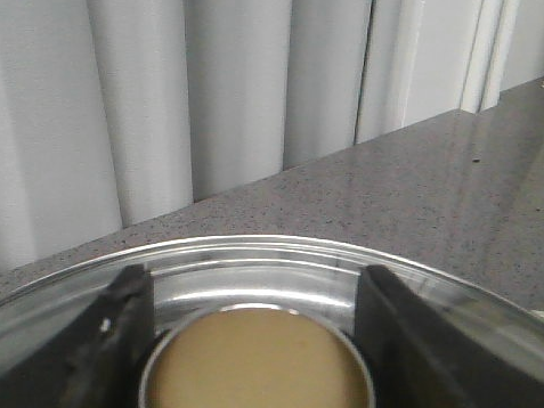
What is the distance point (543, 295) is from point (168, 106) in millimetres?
324

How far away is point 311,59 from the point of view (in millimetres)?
585

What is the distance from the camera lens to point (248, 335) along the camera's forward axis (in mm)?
101

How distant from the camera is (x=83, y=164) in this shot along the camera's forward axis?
430mm

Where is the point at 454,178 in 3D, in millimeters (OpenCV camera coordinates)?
(188, -27, 587)

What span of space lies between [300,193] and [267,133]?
71 millimetres

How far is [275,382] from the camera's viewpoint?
9.4cm

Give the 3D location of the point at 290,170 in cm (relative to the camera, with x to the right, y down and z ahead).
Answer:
(1.9, -3.5, 57.9)

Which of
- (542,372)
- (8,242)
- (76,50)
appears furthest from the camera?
(8,242)

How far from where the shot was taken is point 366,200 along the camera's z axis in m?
0.54

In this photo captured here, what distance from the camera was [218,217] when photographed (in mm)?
494

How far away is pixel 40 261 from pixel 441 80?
53.8 cm

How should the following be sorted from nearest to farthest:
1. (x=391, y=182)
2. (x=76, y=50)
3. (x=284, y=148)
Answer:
(x=76, y=50), (x=391, y=182), (x=284, y=148)

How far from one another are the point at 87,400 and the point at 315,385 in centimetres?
3.7

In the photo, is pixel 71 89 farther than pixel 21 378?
Yes

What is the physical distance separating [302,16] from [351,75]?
105mm

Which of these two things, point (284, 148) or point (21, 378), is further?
point (284, 148)

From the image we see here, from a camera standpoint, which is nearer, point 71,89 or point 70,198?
point 71,89

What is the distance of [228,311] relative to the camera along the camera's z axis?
0.348 ft

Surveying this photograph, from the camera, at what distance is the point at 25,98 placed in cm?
37.3

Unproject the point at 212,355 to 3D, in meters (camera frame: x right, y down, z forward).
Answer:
(-0.010, 0.026, 0.098)

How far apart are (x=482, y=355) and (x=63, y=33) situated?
36.0 centimetres

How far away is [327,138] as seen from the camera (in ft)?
2.15
